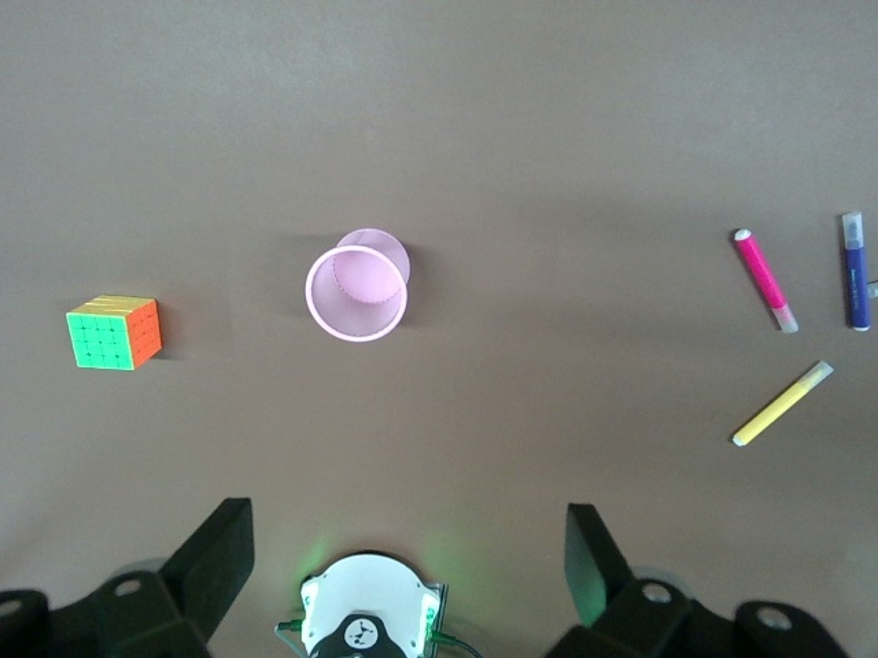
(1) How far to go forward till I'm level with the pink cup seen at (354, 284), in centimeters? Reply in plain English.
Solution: Only counting the approach direction, the pink cup seen at (354, 284) is forward of the fingertip plane by 40.0 centimeters.
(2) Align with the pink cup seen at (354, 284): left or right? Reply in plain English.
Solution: In the photo, the pink cup seen at (354, 284) is found to the left of the gripper.
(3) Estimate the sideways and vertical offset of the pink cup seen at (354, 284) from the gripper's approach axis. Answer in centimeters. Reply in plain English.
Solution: To center the pink cup seen at (354, 284) on the tool axis, the gripper moves 8.2 centimeters to the left and 8.0 centimeters up.
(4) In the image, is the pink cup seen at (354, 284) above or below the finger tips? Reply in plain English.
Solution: The pink cup seen at (354, 284) appears above the finger tips in the image.
